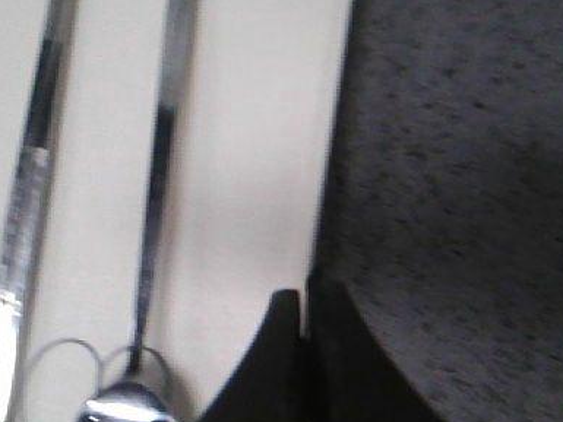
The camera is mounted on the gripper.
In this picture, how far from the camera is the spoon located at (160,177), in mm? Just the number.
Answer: 234
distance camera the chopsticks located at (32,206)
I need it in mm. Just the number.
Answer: 239
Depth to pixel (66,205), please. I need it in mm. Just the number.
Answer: 238
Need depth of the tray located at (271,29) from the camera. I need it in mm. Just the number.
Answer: 229
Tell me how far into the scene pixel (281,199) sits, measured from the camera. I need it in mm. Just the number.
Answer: 230
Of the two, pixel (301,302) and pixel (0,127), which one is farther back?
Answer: pixel (0,127)
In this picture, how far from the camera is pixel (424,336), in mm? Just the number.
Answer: 228
